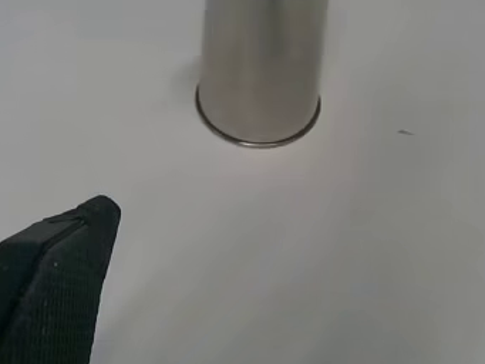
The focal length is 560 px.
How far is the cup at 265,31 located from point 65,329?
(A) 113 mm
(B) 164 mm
B
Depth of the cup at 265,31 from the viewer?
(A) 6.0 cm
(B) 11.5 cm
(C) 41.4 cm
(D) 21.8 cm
D
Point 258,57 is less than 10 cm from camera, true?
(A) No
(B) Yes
A
